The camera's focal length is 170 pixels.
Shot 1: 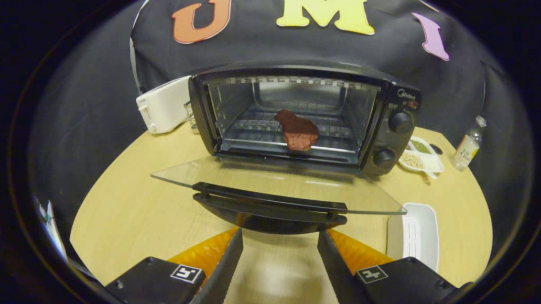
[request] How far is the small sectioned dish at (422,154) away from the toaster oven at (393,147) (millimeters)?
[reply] approx 203 millimeters
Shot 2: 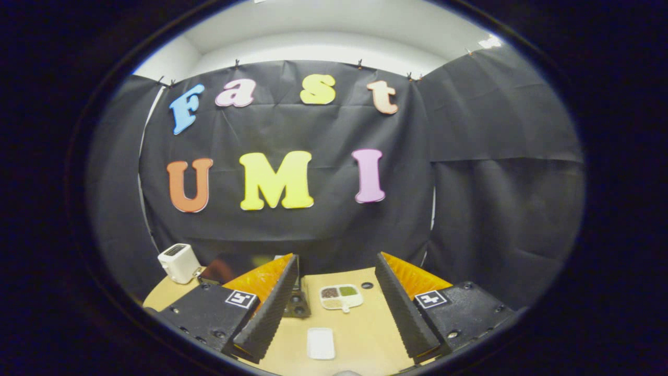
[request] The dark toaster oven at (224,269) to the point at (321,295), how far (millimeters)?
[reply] The distance is about 571 millimeters.
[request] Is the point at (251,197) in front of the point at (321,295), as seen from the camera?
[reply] No
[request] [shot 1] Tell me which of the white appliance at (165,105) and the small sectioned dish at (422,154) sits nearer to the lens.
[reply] Pretty sure it's the small sectioned dish.
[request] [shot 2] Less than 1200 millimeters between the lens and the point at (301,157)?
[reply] Yes
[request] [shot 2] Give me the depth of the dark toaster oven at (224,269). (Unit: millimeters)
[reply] The dark toaster oven at (224,269) sits about 657 millimeters away.
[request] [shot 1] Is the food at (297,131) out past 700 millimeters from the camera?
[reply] No
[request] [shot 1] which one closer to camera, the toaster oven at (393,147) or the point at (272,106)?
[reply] I'd say the toaster oven at (393,147).
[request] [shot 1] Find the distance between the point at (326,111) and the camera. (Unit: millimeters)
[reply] I'd estimate 421 millimeters.
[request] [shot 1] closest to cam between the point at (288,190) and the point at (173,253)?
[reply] The point at (173,253) is closest.
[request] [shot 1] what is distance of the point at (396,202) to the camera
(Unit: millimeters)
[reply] Close to 214 millimeters.
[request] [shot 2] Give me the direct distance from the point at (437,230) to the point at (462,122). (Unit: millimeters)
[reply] Roughly 720 millimeters in a straight line.
